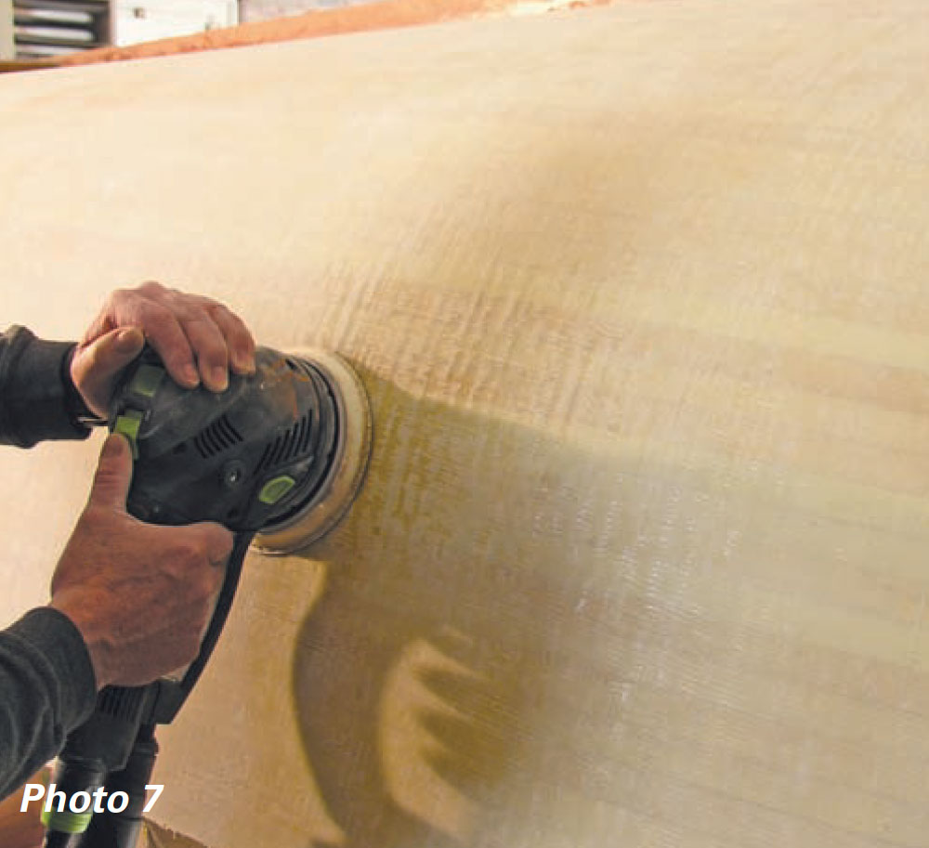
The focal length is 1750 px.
pixel 553,522 further than 200cm from cam
A) No
B) Yes
-> A)
Out of pixel 39,319 and the orbital sander, which is closer in?
A) the orbital sander
B) pixel 39,319
-> A)
I want the one farther from the camera, pixel 887,668 or the sanding pad.
A) pixel 887,668
B) the sanding pad
-> B)
